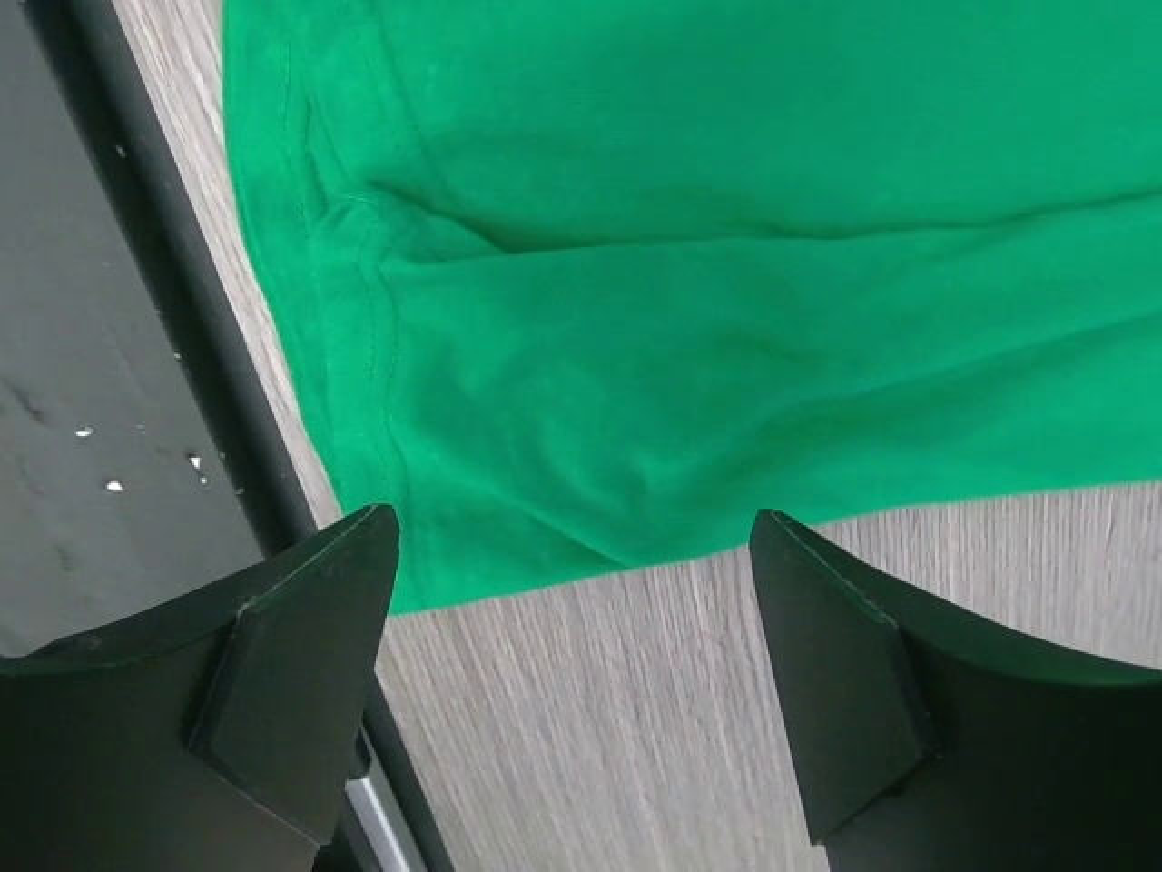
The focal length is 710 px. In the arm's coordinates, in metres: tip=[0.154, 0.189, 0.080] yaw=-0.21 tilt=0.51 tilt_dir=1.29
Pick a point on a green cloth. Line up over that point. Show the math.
Green cloth: at (627, 273)
Where the gripper would land: (566, 438)
Error right in the image ~ 0.015 m
Error up in the image ~ 0.044 m
Image right, in the arm's axes = (cos(yaw), sin(yaw)) = (cos(-0.21), sin(-0.21)) = (0.978, -0.208)
Image up, in the arm's axes = (-sin(yaw), cos(yaw)) = (0.208, 0.978)
Move = error right * image right + error up * image up = 0.015 * (0.978, -0.208) + 0.044 * (0.208, 0.978) = (0.024, 0.040) m
Target = tip + move = (0.154, 0.189) + (0.024, 0.040) = (0.178, 0.229) m
Distance to move = sqrt(0.024**2 + 0.040**2) = 0.047 m
Already lined up (within 0.02 m)? 0.047 >= 0.02, so no
